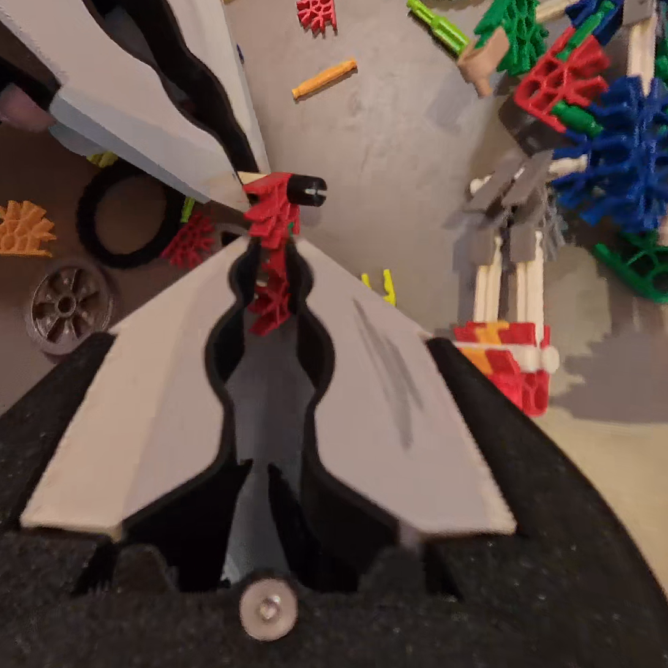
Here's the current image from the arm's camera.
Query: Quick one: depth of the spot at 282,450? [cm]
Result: 16.7 centimeters
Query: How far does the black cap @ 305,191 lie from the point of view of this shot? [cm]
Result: 14.2 centimeters
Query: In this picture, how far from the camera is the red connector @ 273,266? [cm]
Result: 14.9 centimeters
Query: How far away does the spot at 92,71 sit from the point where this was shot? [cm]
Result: 11.1 centimeters
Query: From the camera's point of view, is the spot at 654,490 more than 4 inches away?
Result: yes
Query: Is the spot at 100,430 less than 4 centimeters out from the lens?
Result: no
